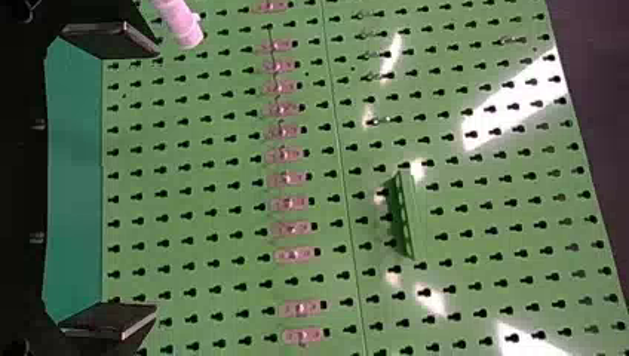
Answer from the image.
If I'm looking through this camera, how far away is the narrow green shelf at (407, 215), in m? No need to be exact. Reply in plain English.
Somewhere near 0.56 m.
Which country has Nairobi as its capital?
Nairobi is the capital of Kenya.
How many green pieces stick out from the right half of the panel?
Just one.
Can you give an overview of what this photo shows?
A large green pegboard-style panel fills most of the view, with a column of pinkish pieces attached to it and a small green piece sticking out on the right. Bright light reflects off the glossy surface, and parts of a gripper show along the left edge.
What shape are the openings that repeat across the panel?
They are shaped like keyholes, with a round part joined to a narrower slot.
